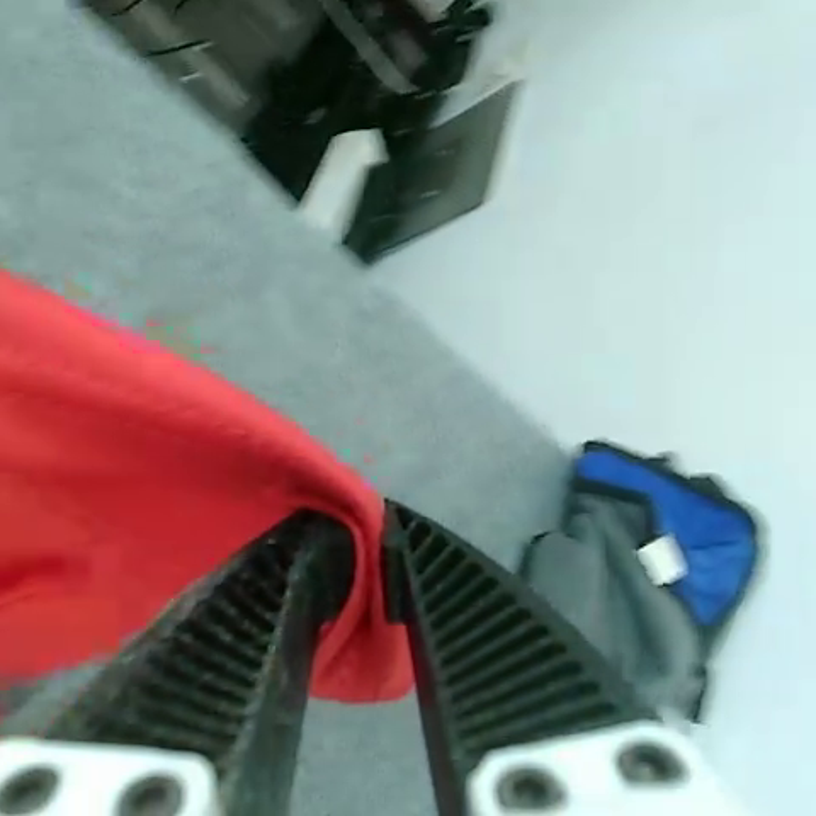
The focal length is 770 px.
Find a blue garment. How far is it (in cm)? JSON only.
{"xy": [711, 527], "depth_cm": 46.1}
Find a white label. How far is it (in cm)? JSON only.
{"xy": [662, 560], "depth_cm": 45.1}
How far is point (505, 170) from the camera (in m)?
0.86
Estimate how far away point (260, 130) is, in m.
1.11
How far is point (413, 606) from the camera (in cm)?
10.5
